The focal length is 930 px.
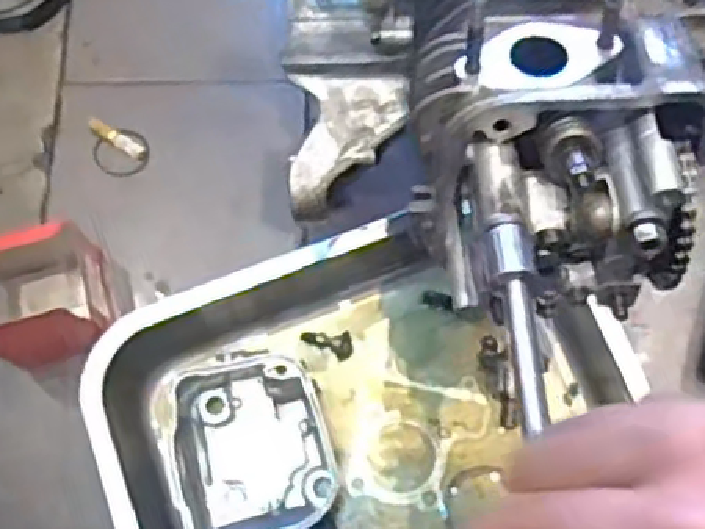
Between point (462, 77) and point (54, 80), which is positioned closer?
point (462, 77)

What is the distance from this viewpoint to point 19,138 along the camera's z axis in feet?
2.50

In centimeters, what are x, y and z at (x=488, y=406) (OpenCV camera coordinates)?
(9.9, 10.3, 67.6)

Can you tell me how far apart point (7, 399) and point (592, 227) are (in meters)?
0.50

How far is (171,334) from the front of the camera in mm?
665

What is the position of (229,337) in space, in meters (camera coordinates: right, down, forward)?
(-0.089, 0.053, 0.685)

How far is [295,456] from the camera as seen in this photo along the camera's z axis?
66.3 centimetres

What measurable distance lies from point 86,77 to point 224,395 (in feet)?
1.00

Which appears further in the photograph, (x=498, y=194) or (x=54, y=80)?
(x=54, y=80)

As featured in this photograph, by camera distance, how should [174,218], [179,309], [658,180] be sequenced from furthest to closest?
[174,218] → [179,309] → [658,180]

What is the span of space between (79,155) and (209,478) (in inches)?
10.88

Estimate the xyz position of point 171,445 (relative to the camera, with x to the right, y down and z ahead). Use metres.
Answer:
(-0.120, 0.121, 0.631)

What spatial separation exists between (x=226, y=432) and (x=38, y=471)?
0.14 meters

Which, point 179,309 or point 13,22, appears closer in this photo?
point 179,309

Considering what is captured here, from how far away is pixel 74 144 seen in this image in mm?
756

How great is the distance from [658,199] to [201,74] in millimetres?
554

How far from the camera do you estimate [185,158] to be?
0.74 m

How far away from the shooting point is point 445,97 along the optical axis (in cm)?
33.7

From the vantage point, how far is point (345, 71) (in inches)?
19.32

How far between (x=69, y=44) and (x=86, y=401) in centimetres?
32.8

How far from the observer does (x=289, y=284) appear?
69.5 centimetres

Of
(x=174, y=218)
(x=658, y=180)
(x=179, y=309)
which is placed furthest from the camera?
(x=174, y=218)

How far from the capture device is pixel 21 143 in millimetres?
761
